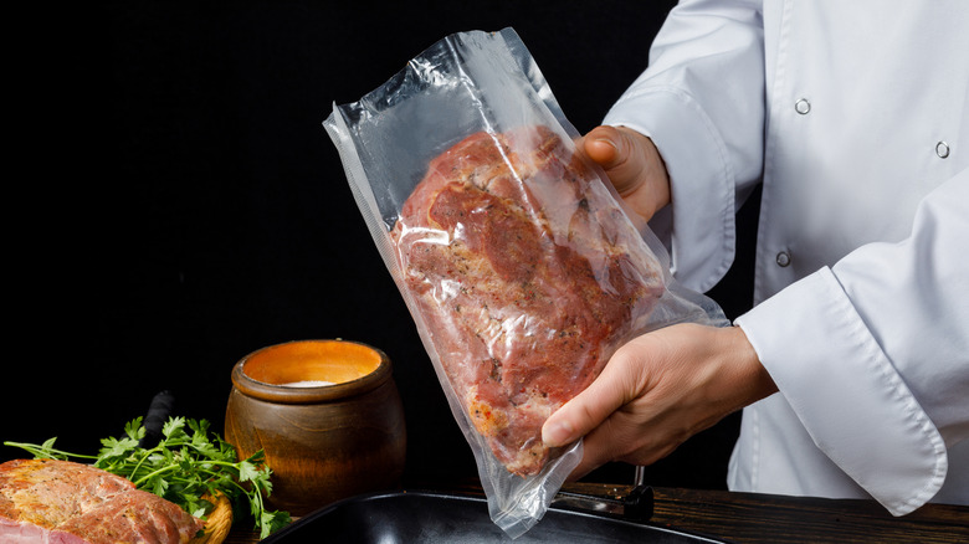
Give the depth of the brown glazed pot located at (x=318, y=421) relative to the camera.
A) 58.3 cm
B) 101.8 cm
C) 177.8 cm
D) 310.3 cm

B

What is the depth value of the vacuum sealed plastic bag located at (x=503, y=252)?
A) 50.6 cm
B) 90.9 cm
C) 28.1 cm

B

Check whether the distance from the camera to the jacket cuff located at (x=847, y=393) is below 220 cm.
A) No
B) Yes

B

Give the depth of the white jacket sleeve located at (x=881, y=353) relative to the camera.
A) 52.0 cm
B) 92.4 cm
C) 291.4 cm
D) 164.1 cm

B

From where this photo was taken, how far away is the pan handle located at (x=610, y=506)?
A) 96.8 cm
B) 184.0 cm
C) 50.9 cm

A

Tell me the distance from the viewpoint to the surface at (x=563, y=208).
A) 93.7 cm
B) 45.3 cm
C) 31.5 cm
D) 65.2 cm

A

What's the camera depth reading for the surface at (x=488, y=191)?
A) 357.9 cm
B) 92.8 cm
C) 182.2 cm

B

